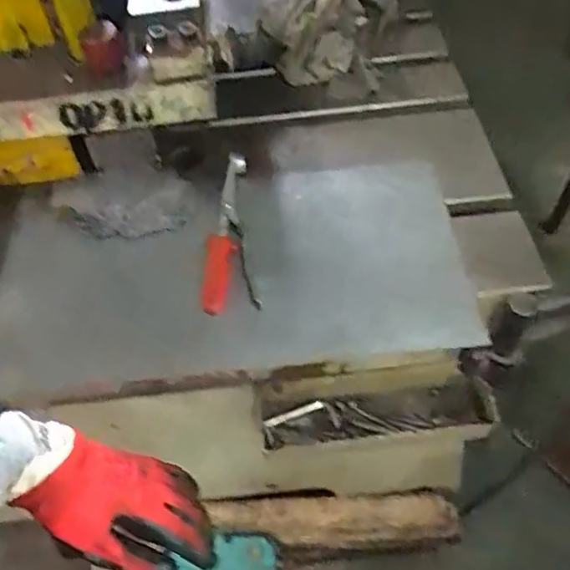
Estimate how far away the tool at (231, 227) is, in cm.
66.4
